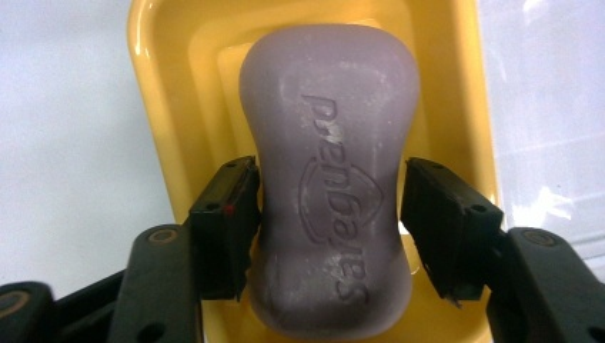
pixel of the yellow dish - column 164, row 86
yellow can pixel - yellow can not found
pixel column 334, row 150 depth from viewpoint - 72 millimetres
